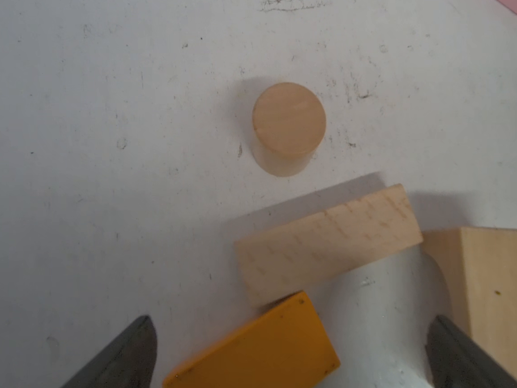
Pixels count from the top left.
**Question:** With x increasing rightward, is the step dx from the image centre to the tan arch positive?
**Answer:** Yes.

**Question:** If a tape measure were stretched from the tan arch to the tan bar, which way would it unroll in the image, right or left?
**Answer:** Left.

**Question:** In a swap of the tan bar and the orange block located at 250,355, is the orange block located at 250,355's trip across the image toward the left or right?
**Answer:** Right.

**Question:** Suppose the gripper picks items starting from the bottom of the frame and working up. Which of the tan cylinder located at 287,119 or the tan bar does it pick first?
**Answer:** The tan bar.

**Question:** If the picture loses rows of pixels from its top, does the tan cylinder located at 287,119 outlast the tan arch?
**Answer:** No.

